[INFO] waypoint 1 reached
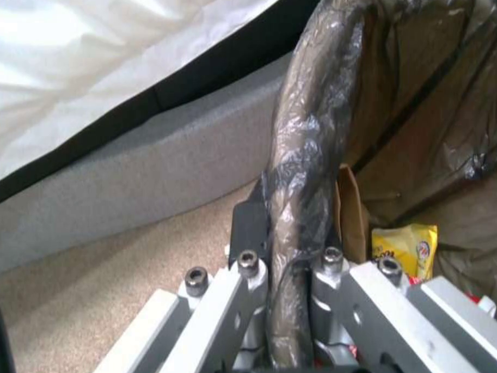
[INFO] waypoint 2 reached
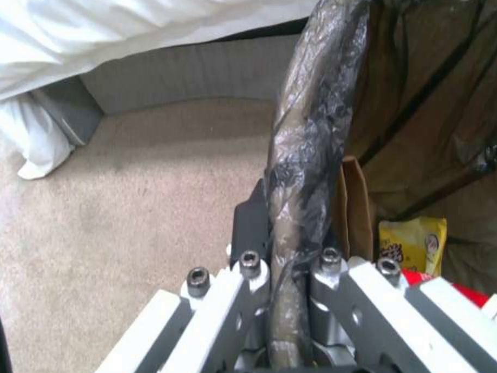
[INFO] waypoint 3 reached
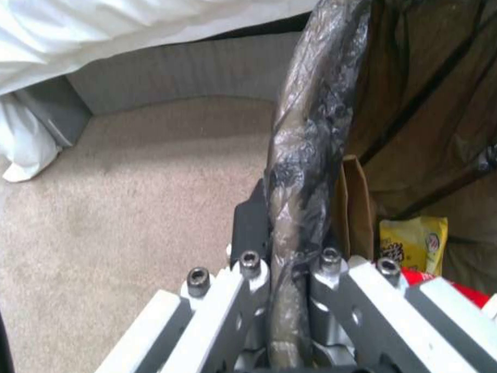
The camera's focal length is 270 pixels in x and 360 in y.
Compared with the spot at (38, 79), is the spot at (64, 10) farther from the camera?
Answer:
nope
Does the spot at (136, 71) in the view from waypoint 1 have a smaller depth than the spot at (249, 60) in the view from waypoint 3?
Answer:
yep
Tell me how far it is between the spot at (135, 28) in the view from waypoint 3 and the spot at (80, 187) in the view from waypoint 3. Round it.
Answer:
0.39 m
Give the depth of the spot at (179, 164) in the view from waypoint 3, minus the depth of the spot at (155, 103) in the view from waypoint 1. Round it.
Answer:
0.29 m
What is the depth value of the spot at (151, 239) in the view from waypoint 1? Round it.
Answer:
0.55 m
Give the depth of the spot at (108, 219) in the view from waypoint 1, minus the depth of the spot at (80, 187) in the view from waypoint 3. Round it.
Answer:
-0.19 m
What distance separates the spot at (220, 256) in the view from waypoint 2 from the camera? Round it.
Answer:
0.57 m
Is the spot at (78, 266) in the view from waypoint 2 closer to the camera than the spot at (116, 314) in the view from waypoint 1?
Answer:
nope
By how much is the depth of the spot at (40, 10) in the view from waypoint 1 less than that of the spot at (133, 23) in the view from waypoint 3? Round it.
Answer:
0.22 m
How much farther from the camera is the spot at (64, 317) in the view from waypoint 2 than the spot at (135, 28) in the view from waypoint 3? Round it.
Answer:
0.08 m
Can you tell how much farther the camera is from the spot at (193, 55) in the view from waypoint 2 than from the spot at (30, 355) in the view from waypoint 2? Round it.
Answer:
0.15 m
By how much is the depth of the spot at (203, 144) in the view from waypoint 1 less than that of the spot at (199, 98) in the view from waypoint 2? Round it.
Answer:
0.33 m
